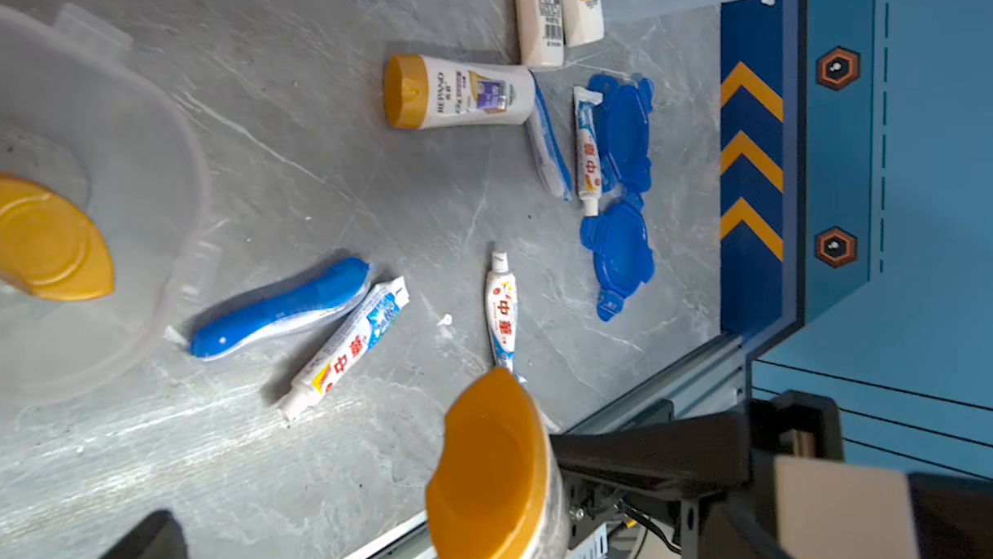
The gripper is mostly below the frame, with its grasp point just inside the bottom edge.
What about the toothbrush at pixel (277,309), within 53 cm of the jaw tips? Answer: yes
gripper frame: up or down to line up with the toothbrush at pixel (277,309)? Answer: down
